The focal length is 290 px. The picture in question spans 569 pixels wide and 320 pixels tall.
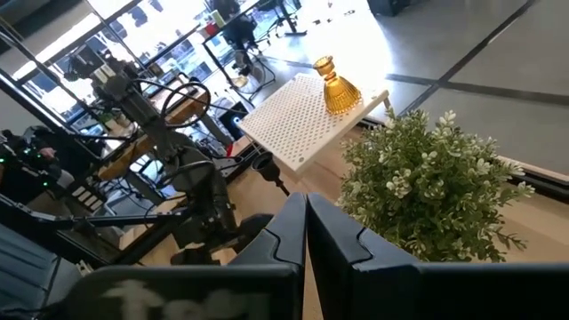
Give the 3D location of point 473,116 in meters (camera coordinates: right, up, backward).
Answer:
(1.095, 0.242, -1.651)

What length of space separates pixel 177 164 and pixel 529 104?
5.994 feet

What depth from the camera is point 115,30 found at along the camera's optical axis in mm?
3495

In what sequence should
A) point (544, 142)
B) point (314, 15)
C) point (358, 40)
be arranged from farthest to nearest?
point (314, 15)
point (358, 40)
point (544, 142)

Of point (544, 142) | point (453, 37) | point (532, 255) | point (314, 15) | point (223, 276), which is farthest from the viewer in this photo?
point (314, 15)

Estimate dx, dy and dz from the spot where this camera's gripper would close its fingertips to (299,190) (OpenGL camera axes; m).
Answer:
(0.025, -0.052, -0.538)

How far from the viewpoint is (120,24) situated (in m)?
3.494

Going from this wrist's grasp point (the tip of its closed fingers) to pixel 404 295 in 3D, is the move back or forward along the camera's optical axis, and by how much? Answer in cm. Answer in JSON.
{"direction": "back", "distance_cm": 6.8}

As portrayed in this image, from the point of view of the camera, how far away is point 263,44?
159.62 inches

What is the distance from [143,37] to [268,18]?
163.7cm

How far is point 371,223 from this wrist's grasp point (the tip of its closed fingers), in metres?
0.213

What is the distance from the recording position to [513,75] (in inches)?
67.35

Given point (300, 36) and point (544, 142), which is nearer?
point (544, 142)

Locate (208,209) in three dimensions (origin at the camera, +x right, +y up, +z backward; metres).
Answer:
(-0.115, -0.078, -0.448)

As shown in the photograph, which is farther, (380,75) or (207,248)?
(380,75)

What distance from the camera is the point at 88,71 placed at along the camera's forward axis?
1.793 feet

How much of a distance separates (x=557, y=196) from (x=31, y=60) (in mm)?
4477

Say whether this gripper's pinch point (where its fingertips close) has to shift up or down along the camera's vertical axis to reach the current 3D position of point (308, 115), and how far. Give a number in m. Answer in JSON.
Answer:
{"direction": "up", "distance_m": 0.106}

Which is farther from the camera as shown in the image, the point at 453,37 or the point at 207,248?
the point at 453,37

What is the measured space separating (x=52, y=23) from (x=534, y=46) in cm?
455.0

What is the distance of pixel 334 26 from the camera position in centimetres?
399.2

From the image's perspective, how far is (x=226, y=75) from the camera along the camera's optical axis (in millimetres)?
3707

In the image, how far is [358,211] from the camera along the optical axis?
0.307 metres

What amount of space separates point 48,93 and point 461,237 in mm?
4174

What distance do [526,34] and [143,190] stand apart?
267.0cm

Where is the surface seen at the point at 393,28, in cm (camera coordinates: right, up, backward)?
(115.8, 136.4, -301.9)

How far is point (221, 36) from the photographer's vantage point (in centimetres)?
368.1
